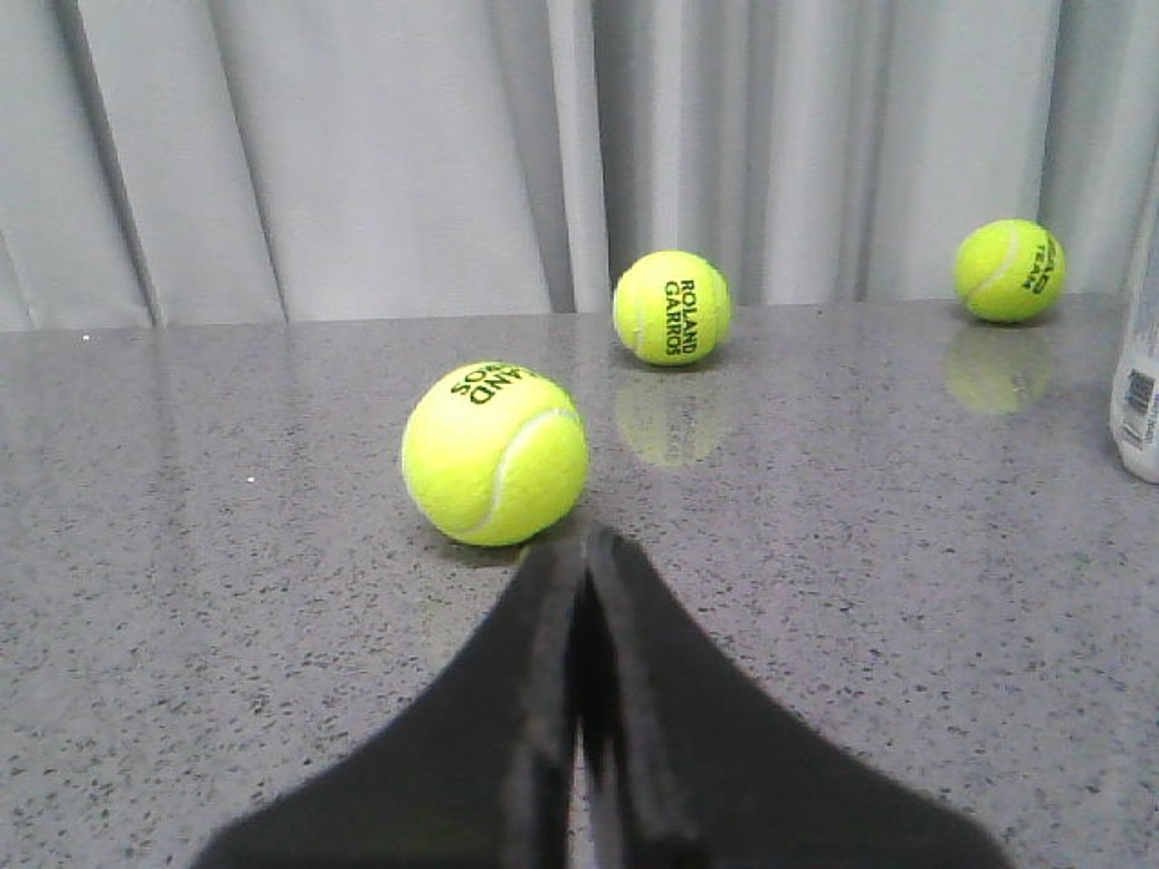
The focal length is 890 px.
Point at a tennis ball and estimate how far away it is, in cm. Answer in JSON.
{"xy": [493, 453], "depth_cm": 29.8}
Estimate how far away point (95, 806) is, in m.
0.223
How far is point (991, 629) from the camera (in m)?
0.275
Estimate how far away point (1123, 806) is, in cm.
20.9
